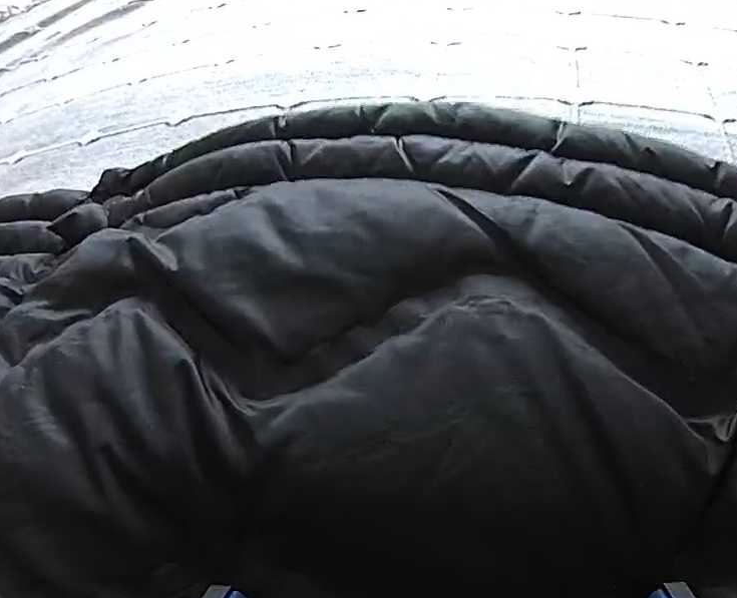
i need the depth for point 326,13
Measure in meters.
It's roughly 0.445 m from the lens.
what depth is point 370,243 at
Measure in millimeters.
Close to 141 mm.
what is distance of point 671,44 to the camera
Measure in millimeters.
Its depth is about 345 mm.
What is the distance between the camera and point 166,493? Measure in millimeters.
It's 121 mm away.
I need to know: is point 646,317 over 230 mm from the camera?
No
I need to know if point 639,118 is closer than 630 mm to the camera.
Yes
